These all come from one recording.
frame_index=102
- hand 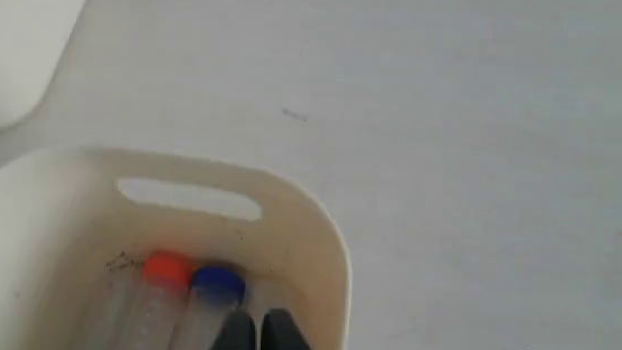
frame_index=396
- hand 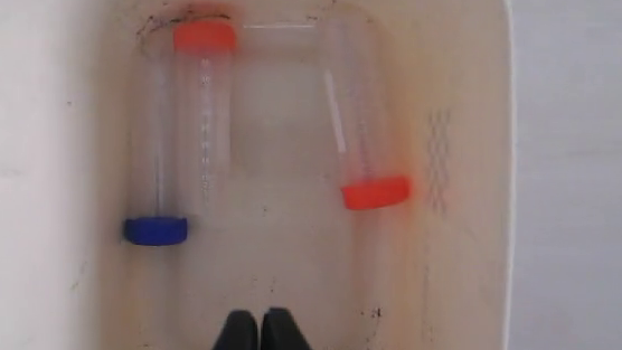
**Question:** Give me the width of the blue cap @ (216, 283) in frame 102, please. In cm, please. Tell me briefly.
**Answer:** Looks like 4 cm.

